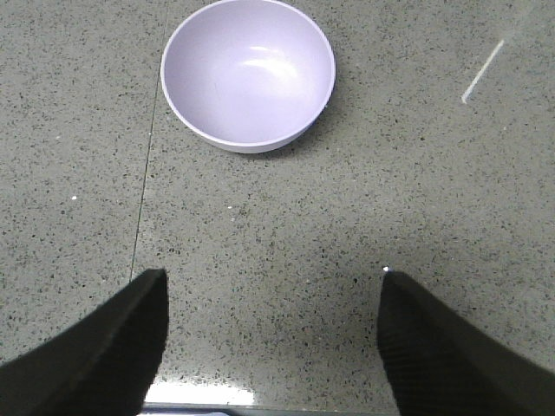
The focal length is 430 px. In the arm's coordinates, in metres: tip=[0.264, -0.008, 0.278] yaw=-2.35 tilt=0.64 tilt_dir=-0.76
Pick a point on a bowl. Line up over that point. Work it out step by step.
Bowl: pixel (247, 74)
Going straight down, the gripper lands at: (275, 308)
Error right in the image: about -0.028 m
Error up in the image: about 0.199 m
Image right, in the arm's axes = (cos(yaw), sin(yaw)) = (cos(-2.35), sin(-2.35)) = (-0.703, -0.711)
Image up, in the arm's axes = (-sin(yaw), cos(yaw)) = (0.711, -0.703)
Move = error right * image right + error up * image up = -0.028 * (-0.703, -0.711) + 0.199 * (0.711, -0.703) = (0.161, -0.120) m
Goal = tip + move = (0.264, -0.008) + (0.161, -0.120) = (0.425, -0.128) m
Distance to move = sqrt(0.161^2 + (-0.120)^2) = 0.201 m
Lined up before the move (within 0.02 m)? 0.201 >= 0.02, so no
